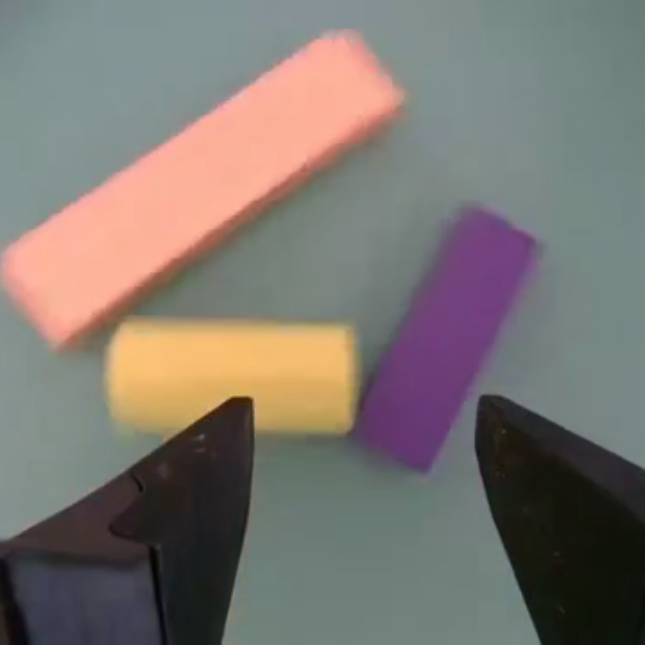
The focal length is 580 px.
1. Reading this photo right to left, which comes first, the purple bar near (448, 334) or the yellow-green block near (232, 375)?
The purple bar
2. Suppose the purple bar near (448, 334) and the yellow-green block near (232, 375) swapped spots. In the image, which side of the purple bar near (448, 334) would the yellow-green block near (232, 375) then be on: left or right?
Right
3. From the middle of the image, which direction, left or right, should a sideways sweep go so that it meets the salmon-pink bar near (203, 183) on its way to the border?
Left
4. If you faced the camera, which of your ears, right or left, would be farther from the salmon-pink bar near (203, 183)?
Left
